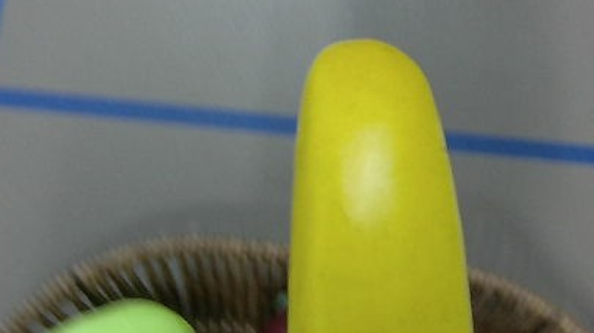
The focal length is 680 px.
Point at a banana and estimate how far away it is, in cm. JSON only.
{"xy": [380, 321], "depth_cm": 13.5}
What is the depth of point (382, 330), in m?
0.134
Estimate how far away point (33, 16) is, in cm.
42.2
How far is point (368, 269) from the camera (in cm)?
14.0
